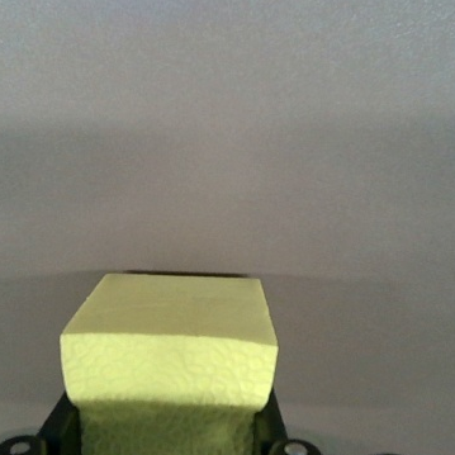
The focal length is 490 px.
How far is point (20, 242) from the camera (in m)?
0.196
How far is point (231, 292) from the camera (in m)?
0.171
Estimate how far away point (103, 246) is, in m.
0.196
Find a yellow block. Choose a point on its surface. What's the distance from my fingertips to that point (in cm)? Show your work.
Where the fingertips would meet: pixel (170, 421), depth ≈ 16.4 cm
Yellow block: pixel (170, 356), depth ≈ 13.0 cm
Forward = object depth − fingertip depth = 13.0 − 16.4 = -3.4 cm
Right of the fingertips ≈ 0.2 cm
Down from the fingertips ≈ -3.0 cm
Distance = √(forward² + right² + down²) = √((-3.4)² + 0.2² + (-3.0)²) = 4.5 cm
